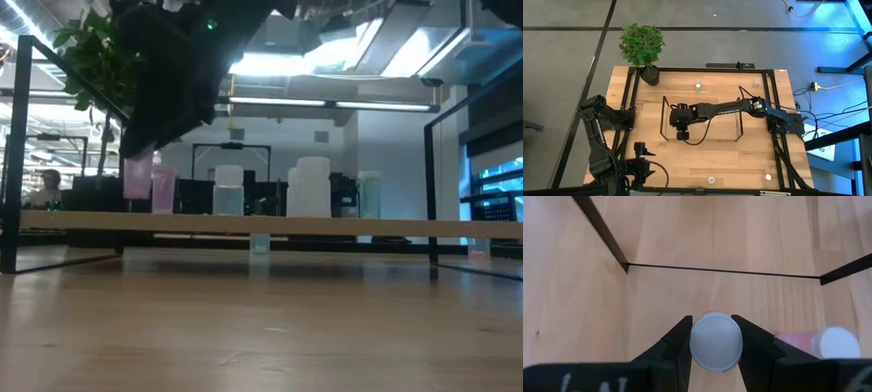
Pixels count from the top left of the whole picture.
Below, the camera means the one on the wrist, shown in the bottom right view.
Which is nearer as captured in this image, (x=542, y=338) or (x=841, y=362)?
(x=841, y=362)

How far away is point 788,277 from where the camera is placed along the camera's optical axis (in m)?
0.18

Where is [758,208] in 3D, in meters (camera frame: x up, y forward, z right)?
(0.122, 0.253, 0.088)

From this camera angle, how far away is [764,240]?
0.792 feet

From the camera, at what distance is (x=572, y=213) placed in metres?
0.23

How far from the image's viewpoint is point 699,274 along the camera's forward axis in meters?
0.17

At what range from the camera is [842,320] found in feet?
0.74

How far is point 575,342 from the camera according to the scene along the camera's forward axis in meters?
0.19

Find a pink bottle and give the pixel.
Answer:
[820, 343]

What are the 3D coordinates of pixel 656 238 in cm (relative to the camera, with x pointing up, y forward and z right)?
(7.0, 22.7, -5.1)

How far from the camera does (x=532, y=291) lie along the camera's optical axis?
0.652ft

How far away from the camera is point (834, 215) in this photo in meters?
0.26

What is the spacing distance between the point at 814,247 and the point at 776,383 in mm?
251

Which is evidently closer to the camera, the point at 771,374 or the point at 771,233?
the point at 771,374

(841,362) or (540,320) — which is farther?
(540,320)

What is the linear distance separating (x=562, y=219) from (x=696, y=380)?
24.9 cm

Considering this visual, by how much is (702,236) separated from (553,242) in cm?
18.3
